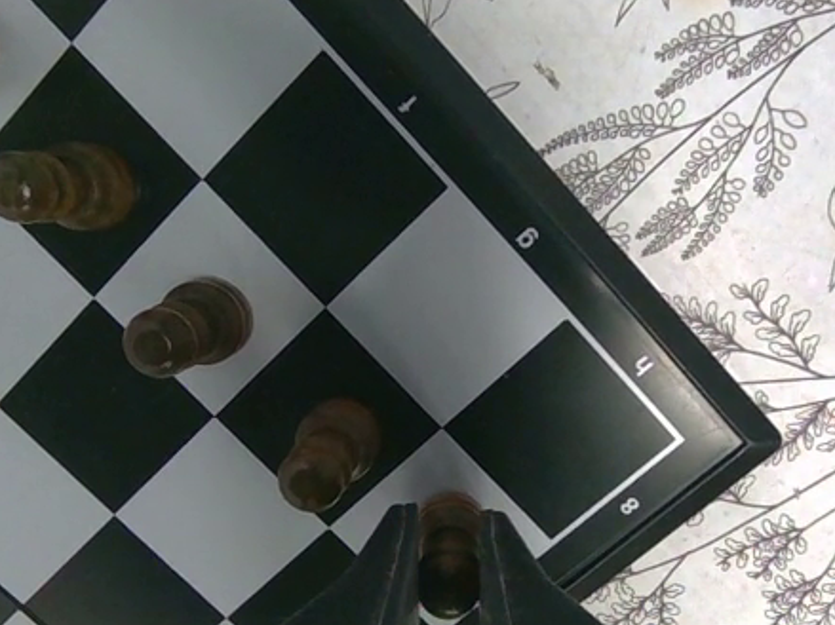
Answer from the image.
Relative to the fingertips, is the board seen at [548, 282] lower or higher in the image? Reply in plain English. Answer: In the image, the board seen at [548, 282] appears higher than the fingertips.
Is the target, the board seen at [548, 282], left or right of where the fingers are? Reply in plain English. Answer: Right, as far as I can tell.
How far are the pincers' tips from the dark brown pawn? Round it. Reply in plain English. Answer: Approximately 1 centimetre.
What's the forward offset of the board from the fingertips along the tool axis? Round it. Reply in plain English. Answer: About 3 centimetres, forward only.
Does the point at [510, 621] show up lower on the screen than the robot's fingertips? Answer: Yes.
